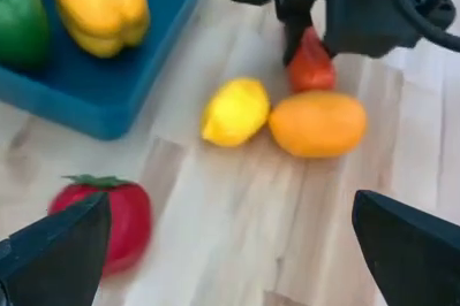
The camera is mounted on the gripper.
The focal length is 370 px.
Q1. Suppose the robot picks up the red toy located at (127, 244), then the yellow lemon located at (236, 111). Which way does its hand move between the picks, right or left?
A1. Right

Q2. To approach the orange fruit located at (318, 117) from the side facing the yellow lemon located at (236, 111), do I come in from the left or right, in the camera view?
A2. Left

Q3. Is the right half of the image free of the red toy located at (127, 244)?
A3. Yes

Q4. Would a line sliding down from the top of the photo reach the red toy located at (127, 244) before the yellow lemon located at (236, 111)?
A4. No

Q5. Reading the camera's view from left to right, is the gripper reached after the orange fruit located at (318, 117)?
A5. No

